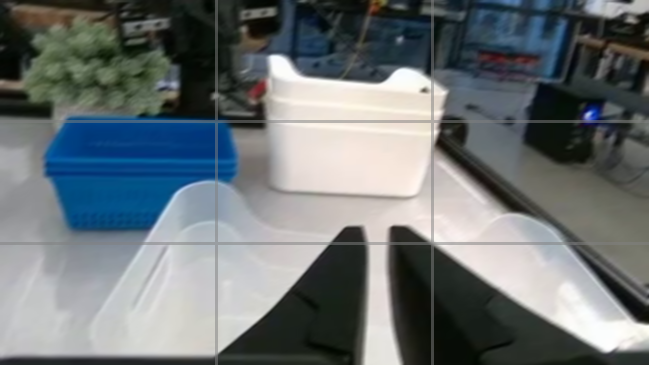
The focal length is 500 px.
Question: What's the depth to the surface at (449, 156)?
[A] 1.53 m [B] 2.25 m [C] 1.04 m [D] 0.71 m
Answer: D

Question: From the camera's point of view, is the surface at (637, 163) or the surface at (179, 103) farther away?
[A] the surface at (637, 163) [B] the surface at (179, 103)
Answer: A

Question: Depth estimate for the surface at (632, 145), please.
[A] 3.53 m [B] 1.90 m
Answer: A

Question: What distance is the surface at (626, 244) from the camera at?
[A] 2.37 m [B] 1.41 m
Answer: A

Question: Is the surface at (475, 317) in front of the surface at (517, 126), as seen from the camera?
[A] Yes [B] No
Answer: A

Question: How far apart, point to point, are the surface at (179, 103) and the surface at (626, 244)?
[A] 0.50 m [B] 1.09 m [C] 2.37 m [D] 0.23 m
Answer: C

